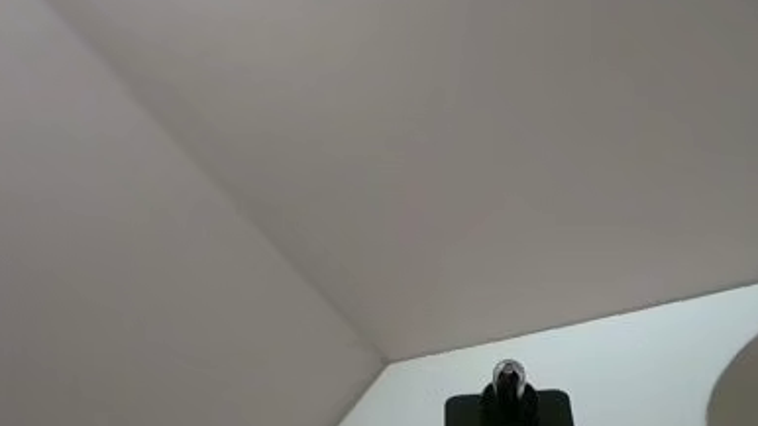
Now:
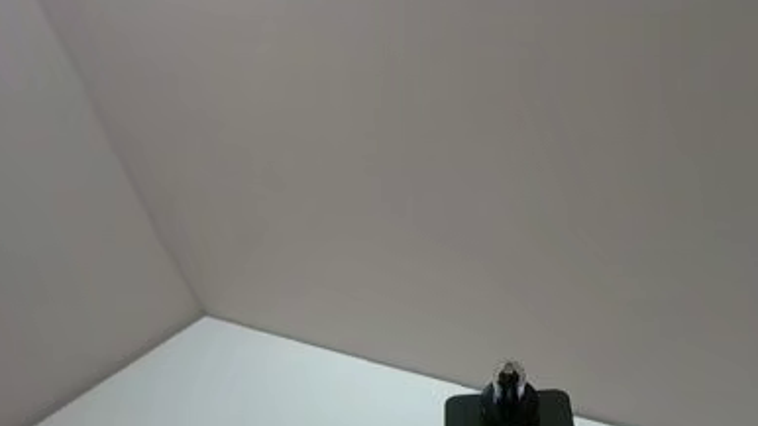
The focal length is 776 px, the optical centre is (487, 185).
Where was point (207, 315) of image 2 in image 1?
[389, 361]
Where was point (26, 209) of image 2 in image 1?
[213, 310]
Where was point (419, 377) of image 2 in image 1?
[591, 325]
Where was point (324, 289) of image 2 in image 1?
[482, 284]
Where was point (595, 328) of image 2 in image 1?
[726, 196]
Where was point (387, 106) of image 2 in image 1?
[481, 81]
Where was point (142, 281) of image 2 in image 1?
[324, 348]
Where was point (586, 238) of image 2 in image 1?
[686, 114]
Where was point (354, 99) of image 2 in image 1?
[451, 89]
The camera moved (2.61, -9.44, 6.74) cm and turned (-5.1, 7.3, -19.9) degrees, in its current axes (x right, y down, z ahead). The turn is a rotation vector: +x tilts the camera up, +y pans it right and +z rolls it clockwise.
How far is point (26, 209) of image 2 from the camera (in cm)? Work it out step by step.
Match in image 1: (213, 310)
Lens distortion: small
Corrected for the turn = (213, 310) rotated by (5.1, -7.3, 19.9) degrees = (83, 123)
Parallax in y = 123 - 209 = -86 px
Pixels from centre = 123 - 185 = -62 px
Depth = (focal length × move down - pixels from centre × move ahead) / parallax = (776 × (-9.44) - (-62) × 6.74) / (-86) = (-7325.44 - (-417.88)) / (-86) = -6907.56 / (-86) = 80.3 cm
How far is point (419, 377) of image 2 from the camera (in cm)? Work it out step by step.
Match in image 1: (591, 325)
Lens distortion: small
Corrected for the turn = (591, 325) rotated by (5.1, -7.3, 19.9) degrees = (452, 265)
Parallax in y = 265 - 377 = -112 px
Pixels from centre = 265 - 185 = 80 px
Depth = (focal length × move down - pixels from centre × move ahead) / parallax = (776 × (-9.44) - 80 × 6.74) / (-112) = (-7325.44 - 539.2) / (-112) = -7864.64 / (-112) = 70.2 cm
